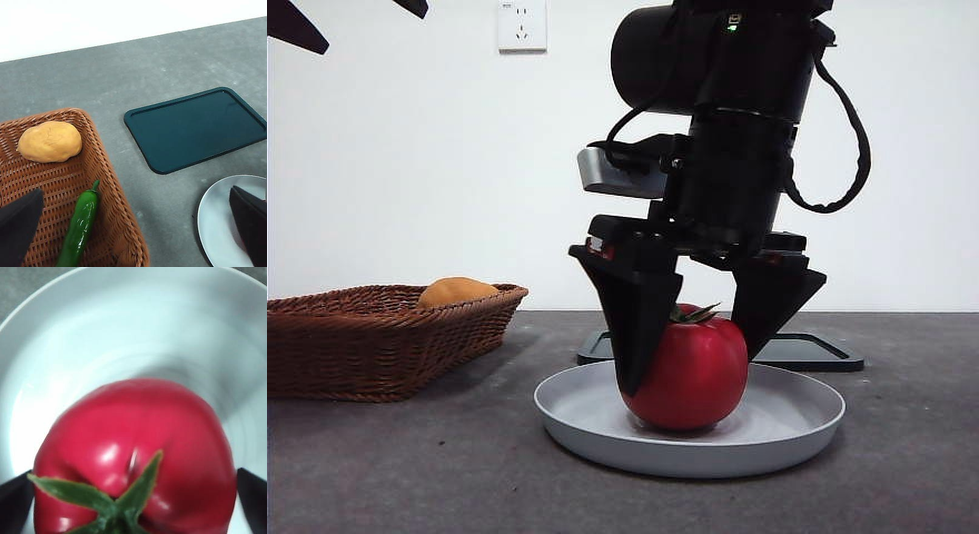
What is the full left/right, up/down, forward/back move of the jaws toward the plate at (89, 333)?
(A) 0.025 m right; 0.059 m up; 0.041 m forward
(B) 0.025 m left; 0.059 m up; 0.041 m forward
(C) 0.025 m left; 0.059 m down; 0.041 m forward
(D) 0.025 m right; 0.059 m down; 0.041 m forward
(B) 0.025 m left; 0.059 m up; 0.041 m forward
